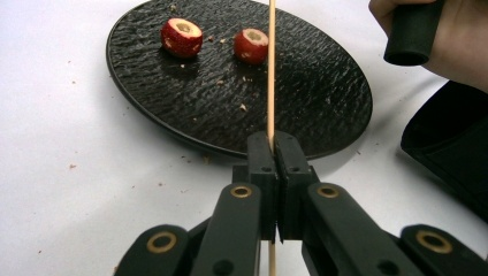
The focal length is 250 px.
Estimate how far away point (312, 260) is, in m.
0.070
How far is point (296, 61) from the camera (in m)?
0.234
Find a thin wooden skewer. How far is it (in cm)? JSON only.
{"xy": [272, 136], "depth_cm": 10.4}
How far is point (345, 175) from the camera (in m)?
0.173
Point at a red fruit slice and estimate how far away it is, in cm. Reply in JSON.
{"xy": [182, 37], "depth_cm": 18.2}
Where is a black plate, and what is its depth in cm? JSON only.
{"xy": [168, 85], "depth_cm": 16.9}
